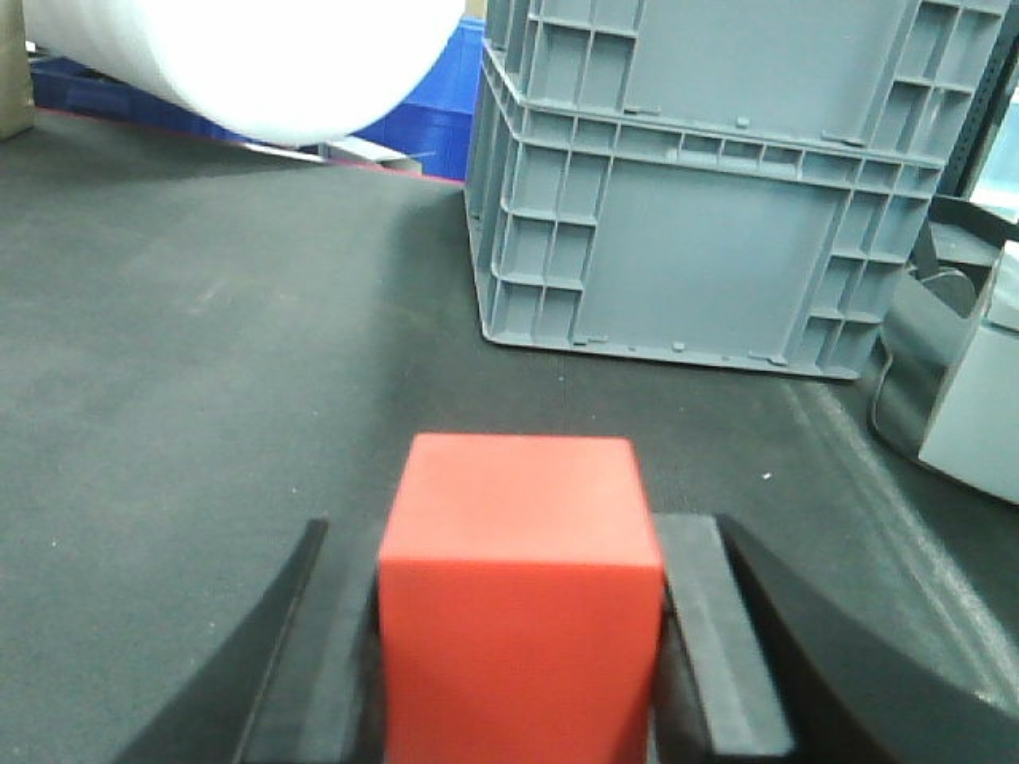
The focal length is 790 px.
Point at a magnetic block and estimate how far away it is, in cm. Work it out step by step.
Pixel: (518, 589)
Edge pixels: (378, 598), (663, 598)
Apparent span = 663 − 378 = 285 px
Actual span ≈ 3.3 cm
Depth = focal length × actual span / apparent span = 790 × 3.3 / 285 = 9.1 cm
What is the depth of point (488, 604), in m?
0.09
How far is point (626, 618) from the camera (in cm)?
9.1
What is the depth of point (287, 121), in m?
1.15
